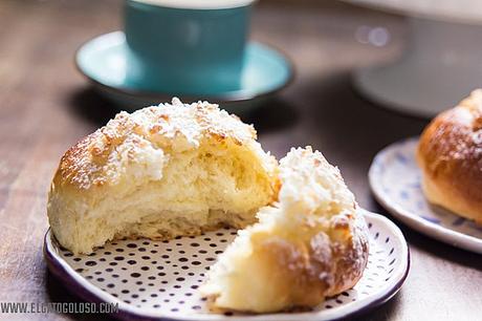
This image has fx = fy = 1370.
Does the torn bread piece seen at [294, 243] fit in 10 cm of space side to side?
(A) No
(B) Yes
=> B
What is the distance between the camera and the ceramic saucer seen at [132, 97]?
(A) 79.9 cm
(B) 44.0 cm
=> A
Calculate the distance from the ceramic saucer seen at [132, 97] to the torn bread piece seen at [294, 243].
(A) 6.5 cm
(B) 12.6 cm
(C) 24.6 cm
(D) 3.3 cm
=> C
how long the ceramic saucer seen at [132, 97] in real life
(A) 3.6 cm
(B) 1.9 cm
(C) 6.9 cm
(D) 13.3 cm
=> D
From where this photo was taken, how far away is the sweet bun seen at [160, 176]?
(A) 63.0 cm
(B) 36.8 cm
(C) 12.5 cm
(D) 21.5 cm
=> A
